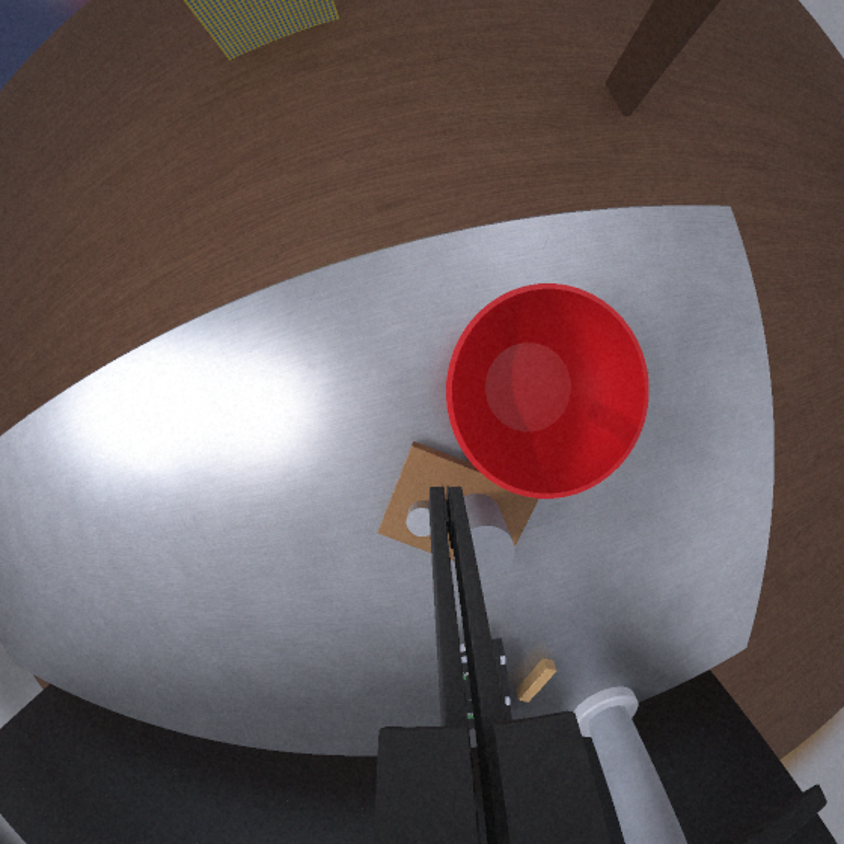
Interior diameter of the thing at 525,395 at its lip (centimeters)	13.4
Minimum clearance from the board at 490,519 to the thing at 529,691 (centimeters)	14.1
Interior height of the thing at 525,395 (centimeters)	7.3
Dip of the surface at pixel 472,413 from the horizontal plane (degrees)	61
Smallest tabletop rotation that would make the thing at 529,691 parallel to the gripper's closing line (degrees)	65
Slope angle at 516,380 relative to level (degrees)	0
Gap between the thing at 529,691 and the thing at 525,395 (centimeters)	22.7
